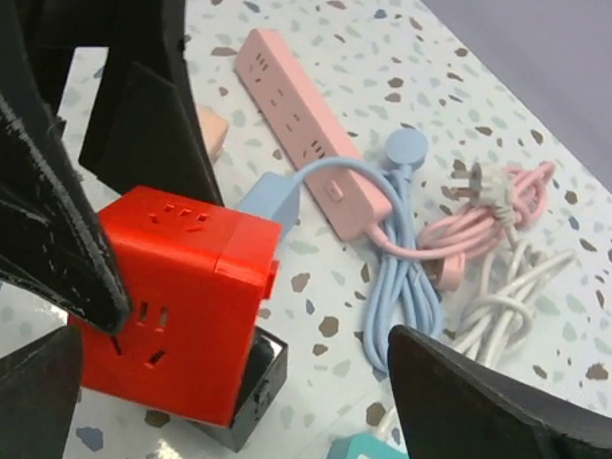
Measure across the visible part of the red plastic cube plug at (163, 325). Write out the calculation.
Physical size ~ 7.2 cm
Edges: (142, 403), (199, 202)
Size in the image = sqrt((199 - 142)**2 + (403 - 202)**2) = 209 px
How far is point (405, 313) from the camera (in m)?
0.412
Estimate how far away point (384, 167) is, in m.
0.485
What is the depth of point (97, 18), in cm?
19.3
